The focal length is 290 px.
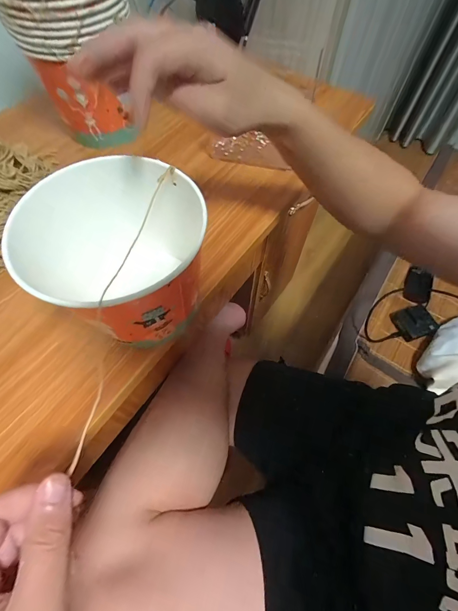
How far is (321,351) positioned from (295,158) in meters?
1.111

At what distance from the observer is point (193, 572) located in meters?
0.283

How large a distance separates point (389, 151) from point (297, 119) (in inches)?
72.60

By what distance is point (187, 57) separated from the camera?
21.1 centimetres

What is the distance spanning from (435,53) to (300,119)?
137.6 centimetres

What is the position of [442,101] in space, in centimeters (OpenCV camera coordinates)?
(109.6, -104.4, 147.8)

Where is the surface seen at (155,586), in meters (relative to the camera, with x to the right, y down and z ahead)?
(-0.067, 0.257, 0.264)

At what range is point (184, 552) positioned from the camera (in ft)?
0.964

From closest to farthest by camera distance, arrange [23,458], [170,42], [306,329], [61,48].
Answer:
[170,42], [23,458], [61,48], [306,329]

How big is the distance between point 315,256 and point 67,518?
1205 mm

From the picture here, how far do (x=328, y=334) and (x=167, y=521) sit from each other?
1.084 metres

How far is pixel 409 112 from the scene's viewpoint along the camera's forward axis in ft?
4.831

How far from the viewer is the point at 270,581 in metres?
0.378

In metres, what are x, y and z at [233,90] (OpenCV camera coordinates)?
(0.004, -0.170, 0.228)

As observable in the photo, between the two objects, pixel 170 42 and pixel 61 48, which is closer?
pixel 170 42

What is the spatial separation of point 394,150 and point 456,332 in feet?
4.963

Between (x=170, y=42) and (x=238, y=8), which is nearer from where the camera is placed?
(x=170, y=42)

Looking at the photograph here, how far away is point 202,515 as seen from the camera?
13.42 inches

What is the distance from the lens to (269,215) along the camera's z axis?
41.7 centimetres

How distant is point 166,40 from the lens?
203 millimetres

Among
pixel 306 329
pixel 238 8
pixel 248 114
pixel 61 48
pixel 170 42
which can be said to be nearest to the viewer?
pixel 170 42

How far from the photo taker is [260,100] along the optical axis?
0.798ft

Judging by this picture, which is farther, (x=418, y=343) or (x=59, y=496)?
(x=418, y=343)
